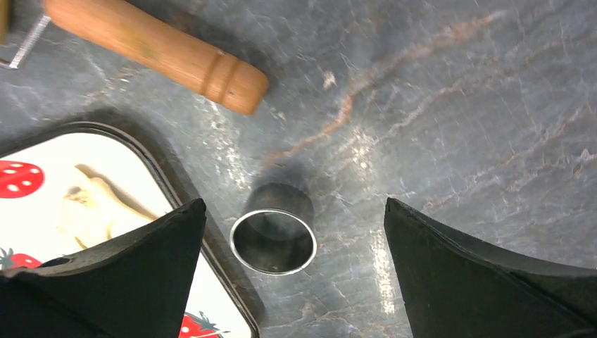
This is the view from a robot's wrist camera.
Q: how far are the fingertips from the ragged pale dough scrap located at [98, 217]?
approx 18.4 cm
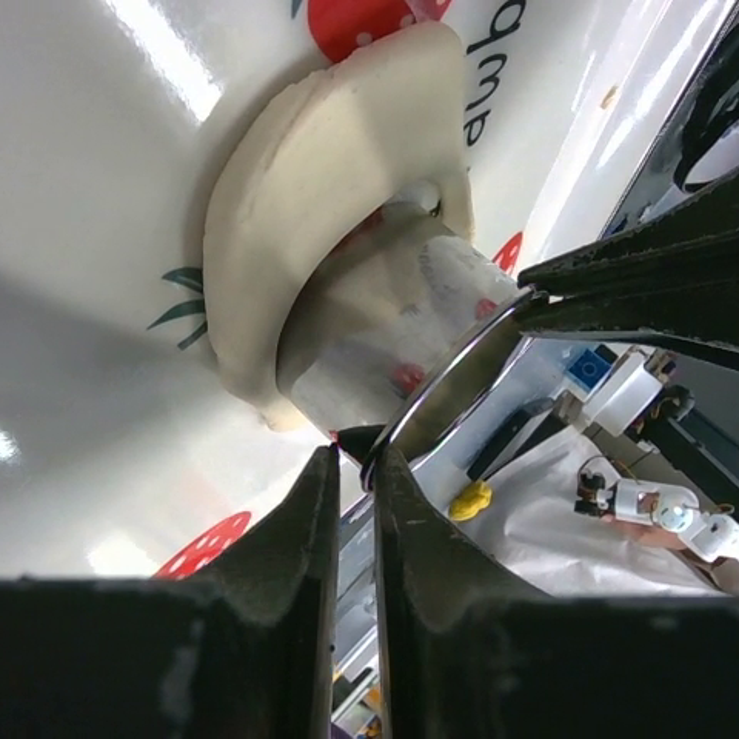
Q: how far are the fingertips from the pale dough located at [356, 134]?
approx 7.1 cm
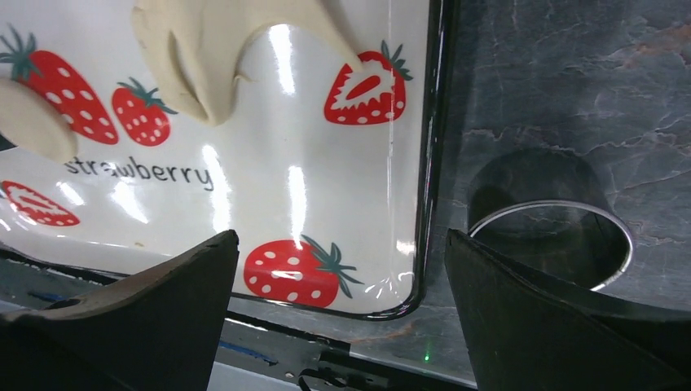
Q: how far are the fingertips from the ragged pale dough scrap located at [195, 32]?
approx 10.2 cm
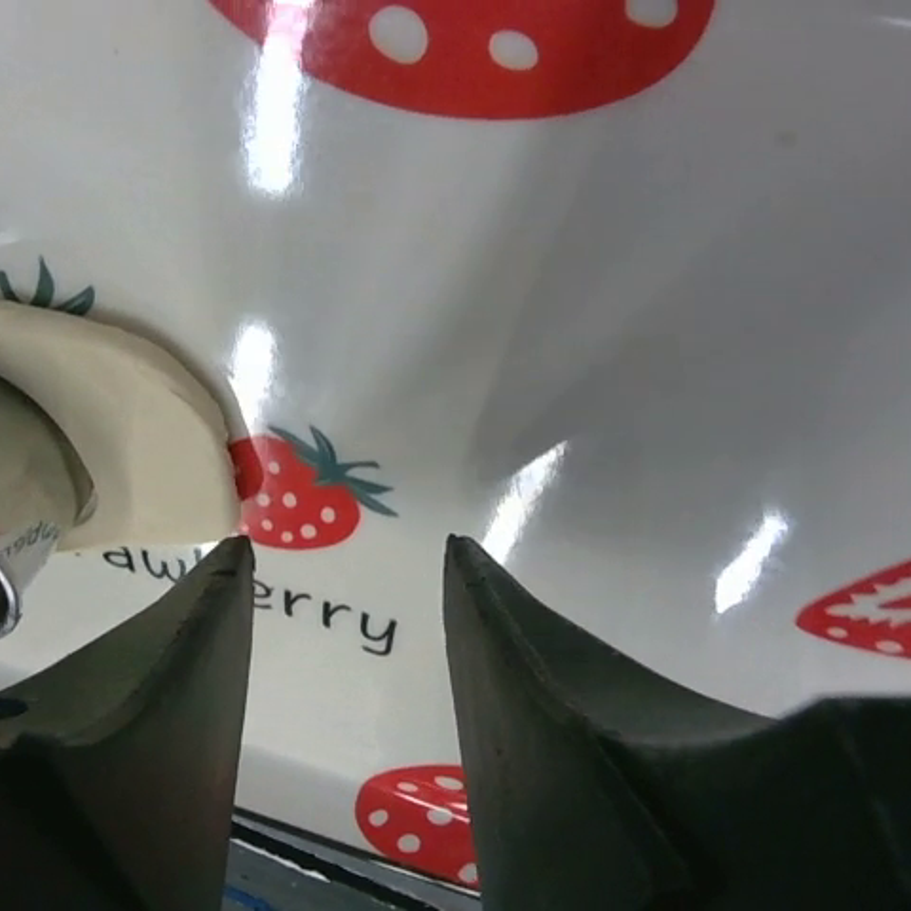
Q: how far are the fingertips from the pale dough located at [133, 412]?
approx 5.3 cm
